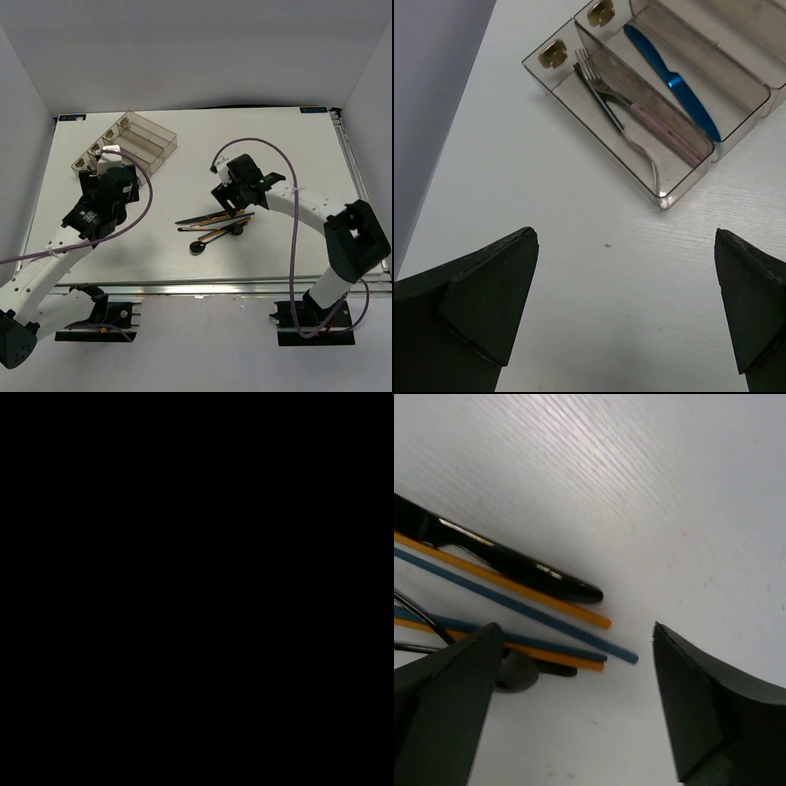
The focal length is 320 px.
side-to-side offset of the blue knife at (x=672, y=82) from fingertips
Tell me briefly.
Looks like 4.7 cm right.
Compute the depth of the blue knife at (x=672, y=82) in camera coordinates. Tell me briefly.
Close to 39.3 cm.
